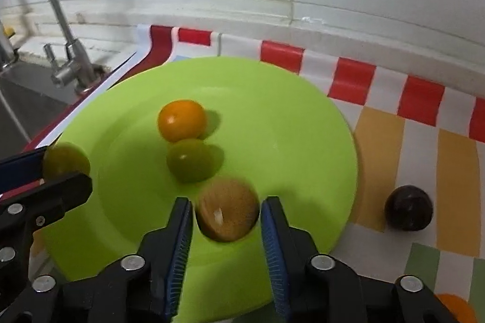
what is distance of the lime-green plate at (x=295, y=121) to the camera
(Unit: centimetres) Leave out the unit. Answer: 20.9
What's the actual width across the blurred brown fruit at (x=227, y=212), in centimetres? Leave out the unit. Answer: 2.4
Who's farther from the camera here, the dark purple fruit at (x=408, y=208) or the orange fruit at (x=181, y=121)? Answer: orange fruit
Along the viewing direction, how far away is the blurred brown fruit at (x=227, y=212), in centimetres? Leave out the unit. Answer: 10.5
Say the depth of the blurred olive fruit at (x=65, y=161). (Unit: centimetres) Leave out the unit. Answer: 15.2
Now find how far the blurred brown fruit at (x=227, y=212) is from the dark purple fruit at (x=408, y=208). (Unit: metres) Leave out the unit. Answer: 0.107
